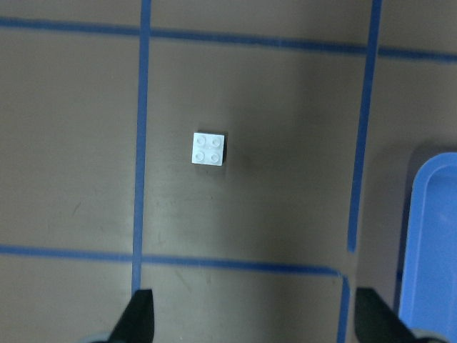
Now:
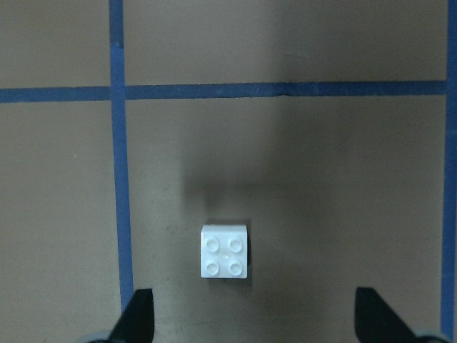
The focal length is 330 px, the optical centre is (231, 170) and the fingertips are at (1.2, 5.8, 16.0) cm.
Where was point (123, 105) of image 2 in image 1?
[147, 40]
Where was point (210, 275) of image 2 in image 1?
[197, 161]
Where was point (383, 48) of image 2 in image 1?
[327, 19]
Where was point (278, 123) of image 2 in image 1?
[251, 63]
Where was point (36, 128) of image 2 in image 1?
[87, 51]
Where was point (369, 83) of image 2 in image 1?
[315, 41]
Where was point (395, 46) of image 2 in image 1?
[335, 18]
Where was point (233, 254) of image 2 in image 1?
[213, 148]
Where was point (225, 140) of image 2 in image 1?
[214, 73]
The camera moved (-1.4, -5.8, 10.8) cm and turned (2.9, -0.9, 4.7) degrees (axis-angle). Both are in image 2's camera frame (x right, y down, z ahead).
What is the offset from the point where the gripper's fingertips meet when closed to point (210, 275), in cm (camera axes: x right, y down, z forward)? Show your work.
In image 1: (197, 161)
Lens distortion: small
With the camera's turn undone = (197, 161) rotated by (-2.9, 0.9, -4.7) degrees = (202, 180)
Parallax in y = 180 - 275 = -95 px
Pixels from centre = 180 - 170 = 10 px
Depth = (focal length * move down - pixels from centre * move ahead) / parallax = (330 * (-5.8) - 10 * 10.8) / (-95) = (-1914 - 108) / (-95) = -2022 / (-95) = 21.3 cm
Right of the camera = (x - centre x) * depth / focal length = (210 - 231) * 21.3 / 330 = -1.4 cm
Down from the camera = (y - centre y) * depth / focal length = (275 - 170) * 21.3 / 330 = 6.8 cm
From the fingertips = (right, down, depth) - fingertips = (-1.4, 6.8, 21.3) - (1.2, 5.8, 16.0) = (-2.6, 1.0, 5.3) cm
Between the fingers? no
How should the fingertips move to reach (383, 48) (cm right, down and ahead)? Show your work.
In image 1: (327, 19)
Lens distortion: small
With the camera's turn undone = (327, 19) rotated by (-2.9, 0.9, -4.7) degrees = (319, 31)
Parallax in x = 319 - 383 = -64 px
Pixels from centre = 319 - 231 = 88 px
Depth = (focal length * move right - pixels from centre * move ahead) / parallax = (330 * (-1.4) - 88 * 10.8) / (-64) = (-462 - 950.4) / (-64) = -1412.4 / (-64) = 22.1 cm
Right of the camera = (x - centre x) * depth / focal length = (383 - 231) * 22.1 / 330 = 10.2 cm
Down from the camera = (y - centre y) * depth / focal length = (48 - 170) * 22.1 / 330 = -8.2 cm
From the fingertips = (right, down, depth) - fingertips = (10.2, -8.2, 22.1) - (1.2, 5.8, 16.0) = (9.0, -14.0, 6.1) cm
Between the fingers? no
